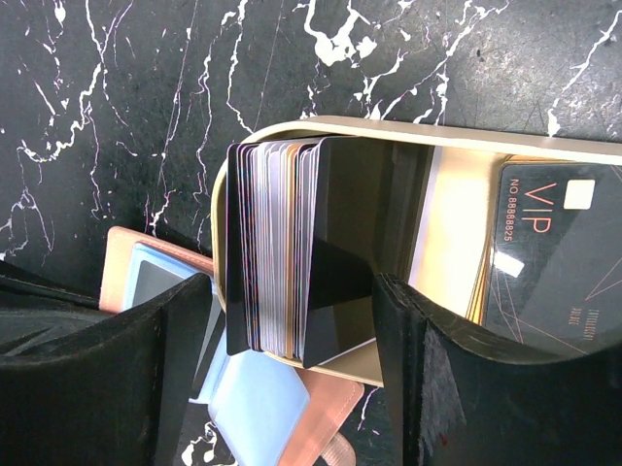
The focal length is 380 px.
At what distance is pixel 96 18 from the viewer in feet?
0.58

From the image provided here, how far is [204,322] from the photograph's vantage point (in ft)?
0.46

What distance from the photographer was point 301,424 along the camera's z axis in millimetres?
184

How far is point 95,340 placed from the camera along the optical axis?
3.14 inches

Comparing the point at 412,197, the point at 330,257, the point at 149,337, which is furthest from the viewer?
the point at 412,197

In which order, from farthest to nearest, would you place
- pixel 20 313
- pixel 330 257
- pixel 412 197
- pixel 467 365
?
pixel 20 313, pixel 412 197, pixel 330 257, pixel 467 365

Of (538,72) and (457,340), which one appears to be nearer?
(457,340)

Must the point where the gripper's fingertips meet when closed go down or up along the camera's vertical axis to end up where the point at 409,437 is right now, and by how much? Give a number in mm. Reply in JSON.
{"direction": "down", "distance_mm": 37}

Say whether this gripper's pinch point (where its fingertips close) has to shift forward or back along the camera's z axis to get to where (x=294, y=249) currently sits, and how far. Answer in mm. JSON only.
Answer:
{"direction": "back", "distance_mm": 27}

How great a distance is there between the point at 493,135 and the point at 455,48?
0.126 feet

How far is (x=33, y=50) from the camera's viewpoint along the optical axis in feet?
0.63

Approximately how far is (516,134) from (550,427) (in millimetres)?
122

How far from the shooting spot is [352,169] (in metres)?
0.12

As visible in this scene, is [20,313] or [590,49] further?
[20,313]

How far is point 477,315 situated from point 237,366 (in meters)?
0.13

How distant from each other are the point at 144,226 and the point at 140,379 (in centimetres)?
14.7

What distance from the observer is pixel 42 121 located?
20.7 cm

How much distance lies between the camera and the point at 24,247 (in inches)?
9.77

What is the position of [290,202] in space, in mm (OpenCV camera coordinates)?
(-7, -11, 119)

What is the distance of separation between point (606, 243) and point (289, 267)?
119 millimetres

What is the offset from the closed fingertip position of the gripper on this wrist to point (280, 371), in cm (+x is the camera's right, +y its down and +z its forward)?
(-0.7, 4.9, 3.7)

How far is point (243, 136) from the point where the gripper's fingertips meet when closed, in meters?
0.07

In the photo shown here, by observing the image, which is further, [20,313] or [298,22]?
[20,313]

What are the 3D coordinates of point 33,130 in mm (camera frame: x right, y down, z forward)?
(-155, -59, 211)

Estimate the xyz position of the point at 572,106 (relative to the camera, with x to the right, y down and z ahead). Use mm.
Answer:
(97, -48, 140)

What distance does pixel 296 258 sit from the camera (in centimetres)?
12.3

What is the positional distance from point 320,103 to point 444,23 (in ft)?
0.18
